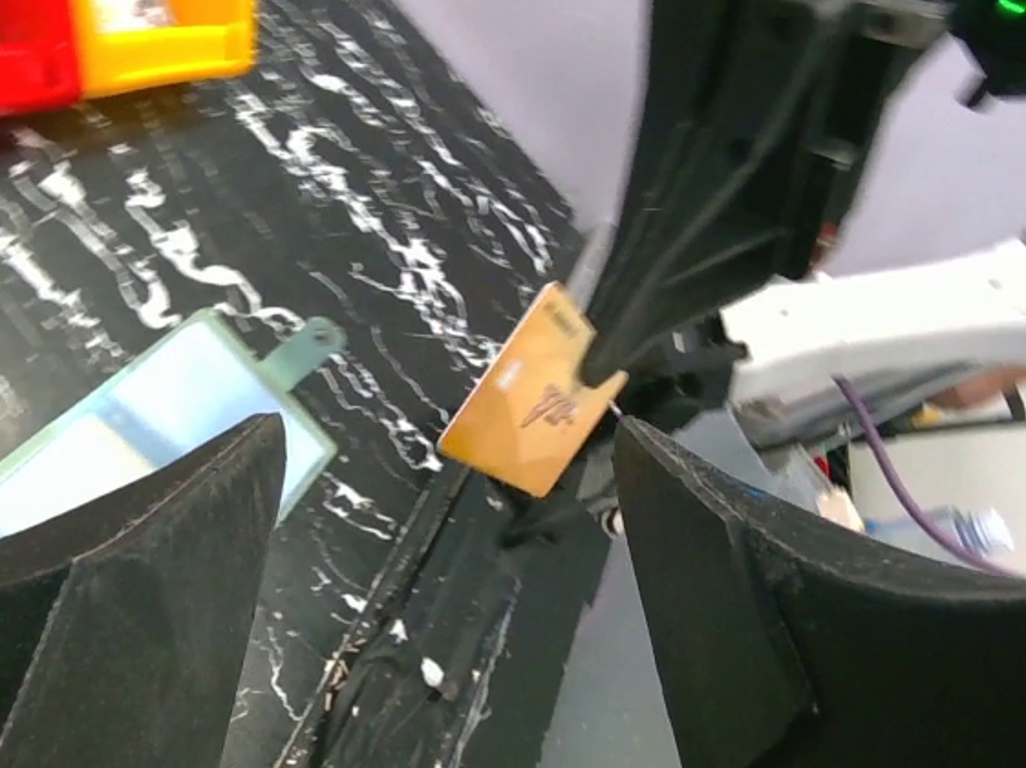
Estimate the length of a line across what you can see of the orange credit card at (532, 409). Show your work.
Real size ~ 5.5 cm
Edges: (487, 474), (590, 326)
Size in pixels = sqrt((590 - 487)**2 + (474 - 326)**2) = 180 px
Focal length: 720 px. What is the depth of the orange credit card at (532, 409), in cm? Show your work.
Depth = focal length * real size / size in pixels = 720 * 5.5 / 180 = 22.0 cm
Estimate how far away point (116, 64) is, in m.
0.36
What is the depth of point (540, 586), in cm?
45.9
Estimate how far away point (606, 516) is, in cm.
53.9
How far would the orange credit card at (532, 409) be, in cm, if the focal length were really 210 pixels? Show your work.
Depth = focal length * real size / size in pixels = 210 * 5.5 / 180 = 6.4 cm
